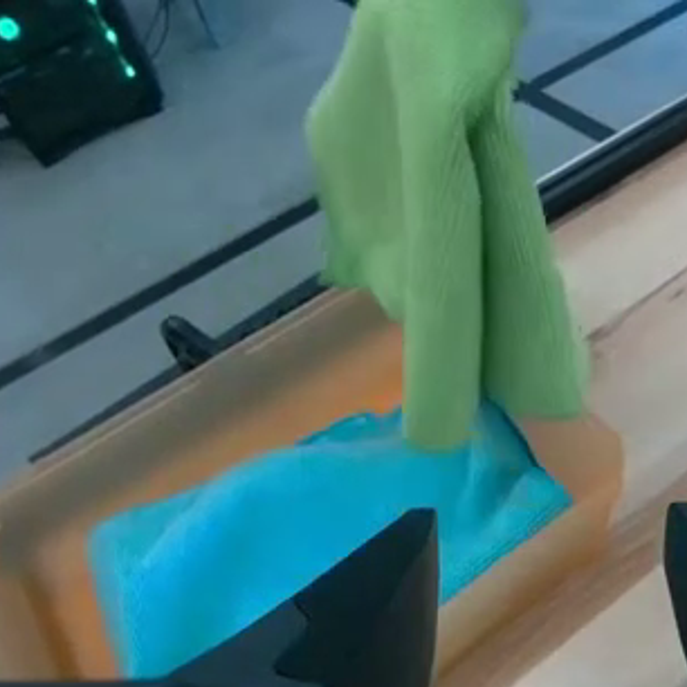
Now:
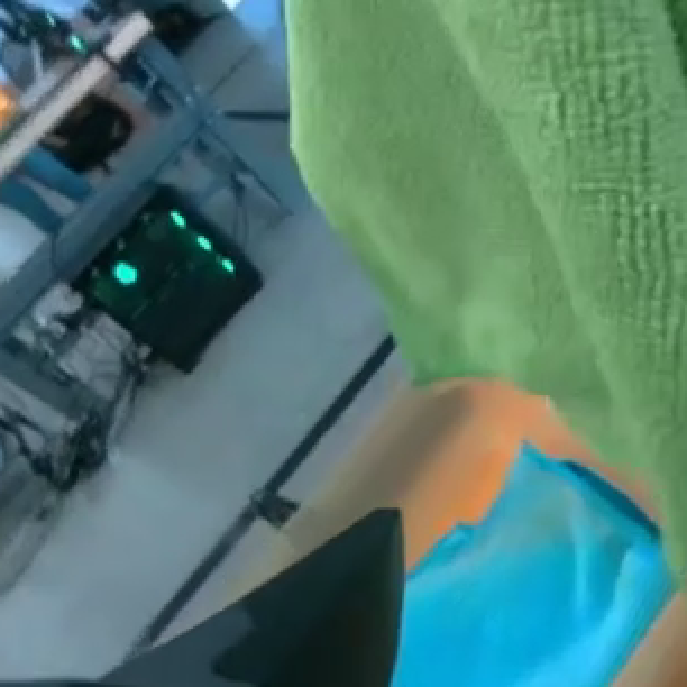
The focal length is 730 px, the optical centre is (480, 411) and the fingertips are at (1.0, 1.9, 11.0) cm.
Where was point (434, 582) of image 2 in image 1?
[332, 452]
